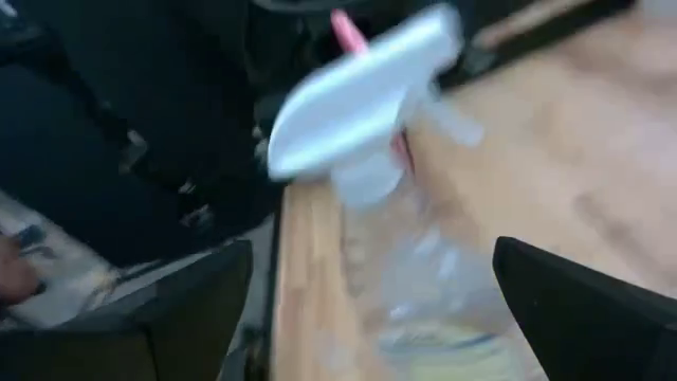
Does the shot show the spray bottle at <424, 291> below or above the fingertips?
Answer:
below
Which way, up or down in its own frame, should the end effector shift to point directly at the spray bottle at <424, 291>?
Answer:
down
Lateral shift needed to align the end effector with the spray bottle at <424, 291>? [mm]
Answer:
80 right
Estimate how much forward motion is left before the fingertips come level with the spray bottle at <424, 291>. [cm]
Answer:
20.9
